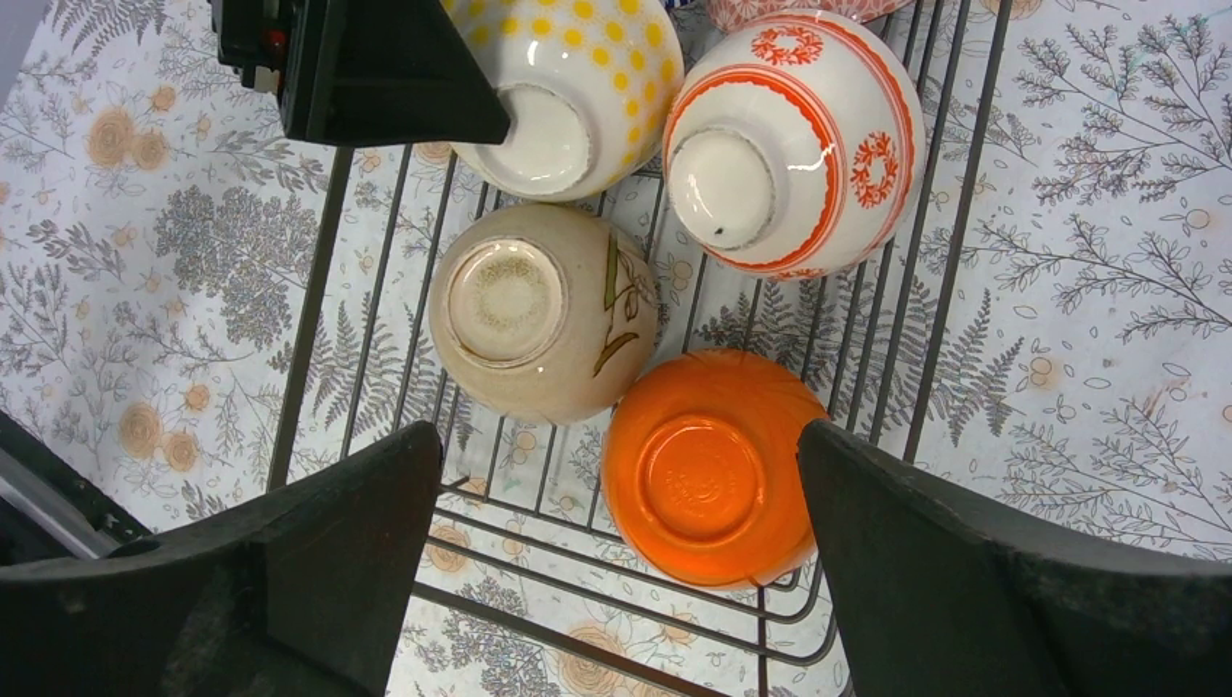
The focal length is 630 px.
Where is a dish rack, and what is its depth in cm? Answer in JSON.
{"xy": [785, 606], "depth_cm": 32.4}
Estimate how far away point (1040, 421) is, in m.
0.298
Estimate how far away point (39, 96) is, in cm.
48.7
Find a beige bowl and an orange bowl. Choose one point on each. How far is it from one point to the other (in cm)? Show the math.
Beige bowl: pixel (541, 301), depth ≈ 27.4 cm
Orange bowl: pixel (703, 492), depth ≈ 26.0 cm
Difference in the image plane ≈ 10.6 cm
Depth difference = 27.4 - 26.0 = 1.4 cm
Straight-line distance = √(difference in the image plane² + depth difference²) = √(10.6² + 1.4²) = 10.7 cm
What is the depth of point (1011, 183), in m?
0.307
